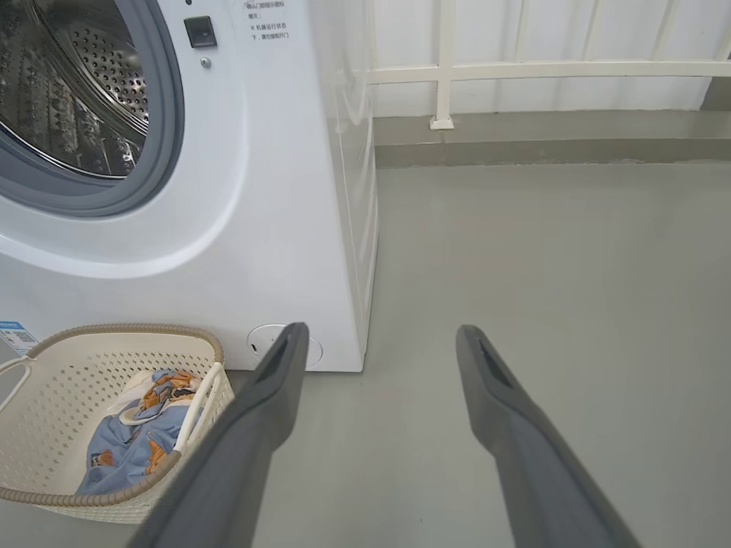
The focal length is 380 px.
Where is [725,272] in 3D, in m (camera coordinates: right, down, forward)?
(0.655, -0.003, 0.662)

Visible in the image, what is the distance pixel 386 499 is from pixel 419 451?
7.0cm

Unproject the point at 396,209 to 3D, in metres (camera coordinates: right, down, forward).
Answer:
(0.076, -0.155, 0.916)

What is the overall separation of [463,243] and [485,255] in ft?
0.18

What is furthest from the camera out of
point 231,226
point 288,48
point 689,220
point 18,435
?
point 689,220

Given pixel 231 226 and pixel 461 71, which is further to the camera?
pixel 461 71

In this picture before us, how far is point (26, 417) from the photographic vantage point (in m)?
0.47

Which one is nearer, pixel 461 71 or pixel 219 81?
pixel 219 81

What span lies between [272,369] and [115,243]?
1.494 ft

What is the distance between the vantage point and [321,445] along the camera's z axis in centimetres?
49.5

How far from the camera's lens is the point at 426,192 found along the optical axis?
973 millimetres

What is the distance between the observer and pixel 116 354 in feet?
1.74

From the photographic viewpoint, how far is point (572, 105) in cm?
114.3

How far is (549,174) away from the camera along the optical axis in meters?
0.99

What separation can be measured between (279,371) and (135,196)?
15.85 inches

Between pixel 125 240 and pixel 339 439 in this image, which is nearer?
pixel 125 240

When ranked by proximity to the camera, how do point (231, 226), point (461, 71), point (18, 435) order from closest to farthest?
1. point (231, 226)
2. point (18, 435)
3. point (461, 71)

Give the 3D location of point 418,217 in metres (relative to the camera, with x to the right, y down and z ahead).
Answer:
(0.124, -0.131, 0.880)

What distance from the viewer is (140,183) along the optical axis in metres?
0.39

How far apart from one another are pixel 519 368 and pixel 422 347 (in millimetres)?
145

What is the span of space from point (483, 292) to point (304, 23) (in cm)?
52.7

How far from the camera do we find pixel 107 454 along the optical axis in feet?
1.47

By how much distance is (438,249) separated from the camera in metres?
0.78
